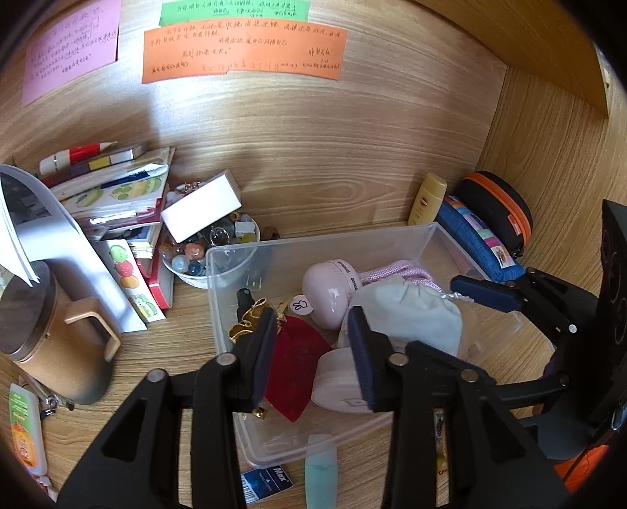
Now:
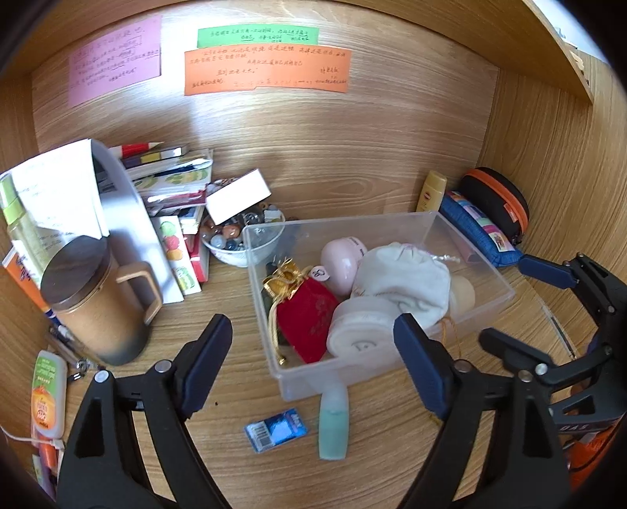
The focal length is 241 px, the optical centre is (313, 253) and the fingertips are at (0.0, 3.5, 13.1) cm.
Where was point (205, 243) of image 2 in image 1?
[165, 264]
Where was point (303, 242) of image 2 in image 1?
[281, 259]
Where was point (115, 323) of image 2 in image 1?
[71, 369]
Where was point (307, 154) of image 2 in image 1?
[287, 153]
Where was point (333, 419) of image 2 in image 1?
[321, 474]
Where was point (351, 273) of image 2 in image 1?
[340, 306]
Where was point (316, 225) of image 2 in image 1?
[297, 245]
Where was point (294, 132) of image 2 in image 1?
[272, 126]
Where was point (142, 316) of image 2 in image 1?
[102, 353]
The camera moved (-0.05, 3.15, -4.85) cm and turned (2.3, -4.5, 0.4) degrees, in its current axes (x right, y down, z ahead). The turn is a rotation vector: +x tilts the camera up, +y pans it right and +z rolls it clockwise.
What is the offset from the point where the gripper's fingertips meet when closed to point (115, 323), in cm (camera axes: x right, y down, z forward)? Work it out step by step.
Match in image 1: (71, 369)
Lens distortion: too large to triangulate
Depth by eye ≈ 15.3 cm
Right of the camera ≈ -17.7 cm
Down from the camera ≈ 6.3 cm
Offset = (right, down, depth) - fingertips = (-17.7, 6.3, 15.3) - (0.0, 3.5, 13.1) = (-17.7, 2.8, 2.2) cm
Is that point where the fingertips would close? no
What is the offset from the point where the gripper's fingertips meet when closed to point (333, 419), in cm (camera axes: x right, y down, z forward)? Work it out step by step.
Match in image 1: (321, 474)
Lens distortion: too large to triangulate
Depth by eye ≈ 16.2 cm
Right of the camera ≈ 1.7 cm
Down from the camera ≈ 13.6 cm
Offset = (right, down, depth) - fingertips = (1.7, 13.6, 16.2) - (0.0, 3.5, 13.1) = (1.7, 10.1, 3.1) cm
Is that point where the fingertips would close? no
